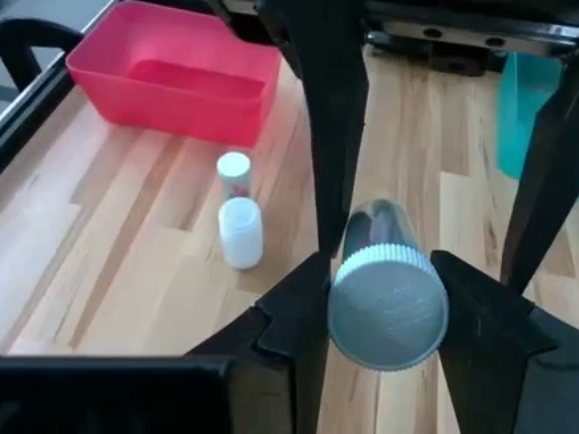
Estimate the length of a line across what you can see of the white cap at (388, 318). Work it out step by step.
Physical span: about 2.6 cm
Edge pixels: (388, 244), (388, 369)
Apparent span = 369 - 244 = 125 px
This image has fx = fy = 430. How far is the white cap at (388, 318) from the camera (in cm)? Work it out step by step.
Depth = focal length * physical span / apparent span = 430 * 2.6 / 125 = 8.9 cm
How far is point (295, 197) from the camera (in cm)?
42.0
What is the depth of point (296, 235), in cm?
39.5
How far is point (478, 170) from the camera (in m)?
0.474
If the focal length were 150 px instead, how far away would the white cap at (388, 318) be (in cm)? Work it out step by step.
Depth = focal length * physical span / apparent span = 150 * 2.6 / 125 = 3.1 cm
